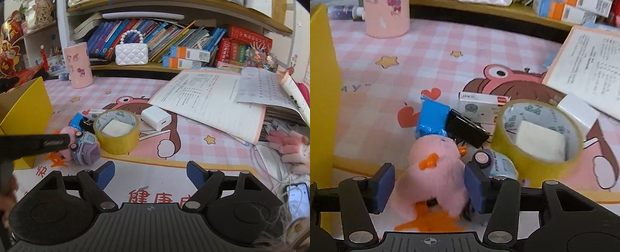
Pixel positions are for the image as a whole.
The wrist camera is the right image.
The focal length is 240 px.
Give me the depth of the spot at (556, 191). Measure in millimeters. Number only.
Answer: 93
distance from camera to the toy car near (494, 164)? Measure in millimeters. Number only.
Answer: 187
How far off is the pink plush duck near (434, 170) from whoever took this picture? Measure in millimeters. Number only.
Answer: 158
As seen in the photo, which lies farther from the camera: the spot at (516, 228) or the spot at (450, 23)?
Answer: spot at (450, 23)
